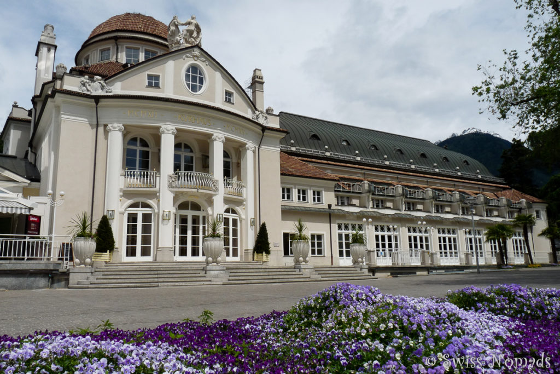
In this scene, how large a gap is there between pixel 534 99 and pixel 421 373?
19.1 metres

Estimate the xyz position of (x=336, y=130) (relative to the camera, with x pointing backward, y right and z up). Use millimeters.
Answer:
(-46500, 6044, 6133)

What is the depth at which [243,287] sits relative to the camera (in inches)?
668

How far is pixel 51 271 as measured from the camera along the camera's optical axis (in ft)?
53.1

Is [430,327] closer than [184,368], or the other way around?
[184,368]

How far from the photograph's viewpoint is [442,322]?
445 centimetres

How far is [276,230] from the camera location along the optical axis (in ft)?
89.0

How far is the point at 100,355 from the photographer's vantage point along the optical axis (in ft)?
11.8

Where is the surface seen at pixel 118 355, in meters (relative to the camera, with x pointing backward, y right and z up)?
(-3.52, -1.32, -1.37)

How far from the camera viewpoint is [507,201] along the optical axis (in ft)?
152

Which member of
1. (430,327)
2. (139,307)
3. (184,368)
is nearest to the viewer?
(184,368)

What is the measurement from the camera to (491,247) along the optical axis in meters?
44.1

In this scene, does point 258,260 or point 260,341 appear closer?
point 260,341

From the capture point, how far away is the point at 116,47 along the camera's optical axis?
109ft

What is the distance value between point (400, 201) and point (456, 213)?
8.06 metres

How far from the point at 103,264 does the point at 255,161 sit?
11709 millimetres

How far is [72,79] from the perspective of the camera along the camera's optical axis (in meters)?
22.5

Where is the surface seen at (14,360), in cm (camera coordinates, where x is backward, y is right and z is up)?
(-340, -209, -137)

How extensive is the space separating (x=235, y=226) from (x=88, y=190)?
27.4 ft

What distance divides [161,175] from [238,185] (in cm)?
521

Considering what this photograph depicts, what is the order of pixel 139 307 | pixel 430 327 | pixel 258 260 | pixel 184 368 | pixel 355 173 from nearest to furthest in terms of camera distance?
pixel 184 368 → pixel 430 327 → pixel 139 307 → pixel 258 260 → pixel 355 173

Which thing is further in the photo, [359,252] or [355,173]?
[355,173]

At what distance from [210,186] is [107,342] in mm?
19819
